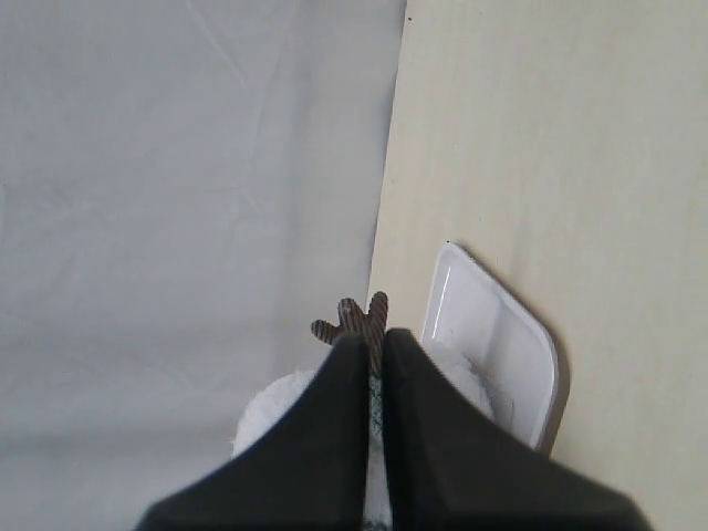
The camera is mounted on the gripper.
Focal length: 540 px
- Determine whether the spot at pixel (x=396, y=79) or the spot at pixel (x=683, y=422) is closer to the camera. Tell me briefly.
- The spot at pixel (x=683, y=422) is the nearer one.
- Range to the spot at pixel (x=313, y=386)? Tell me briefly.
- The camera is 9.1 centimeters from the spot at pixel (x=313, y=386).
- Tell me how far into the scene the spot at pixel (x=668, y=430) sits, measured from the camera. Tell me briefly.
- 26.4 centimeters, roughly.
- distance camera the spot at pixel (x=529, y=305)
Tell me briefly.
- Estimated at 38.0 centimeters.
